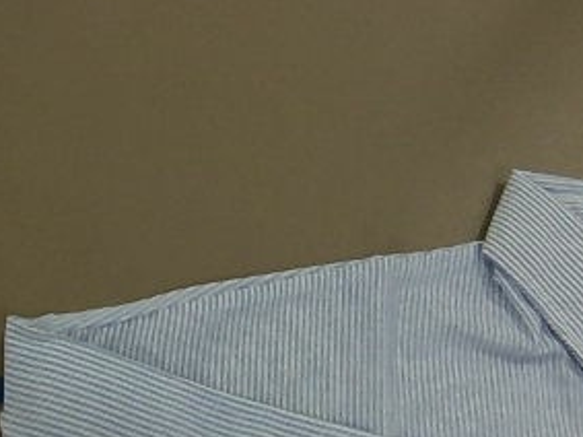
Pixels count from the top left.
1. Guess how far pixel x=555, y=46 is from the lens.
464 millimetres
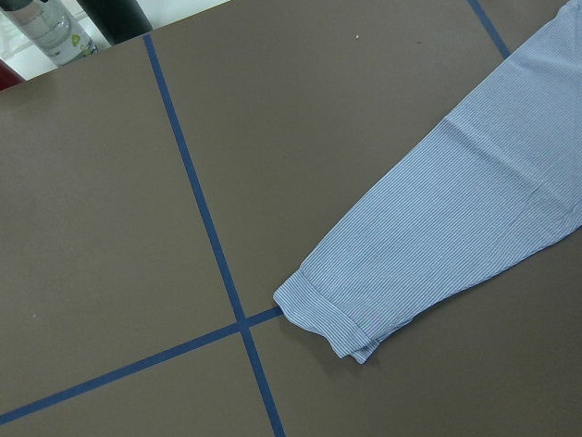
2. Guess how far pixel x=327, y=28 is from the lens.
547 millimetres
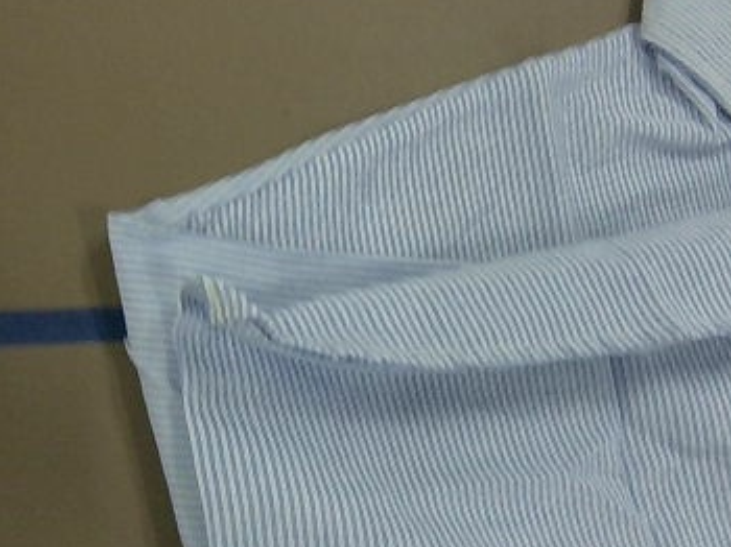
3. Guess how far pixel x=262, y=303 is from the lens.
267 millimetres
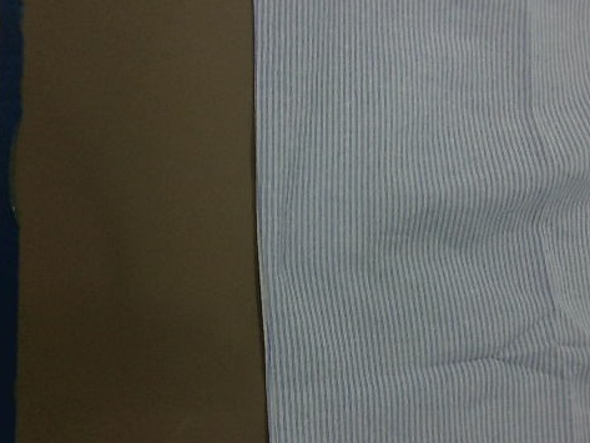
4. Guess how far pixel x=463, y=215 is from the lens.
260 millimetres
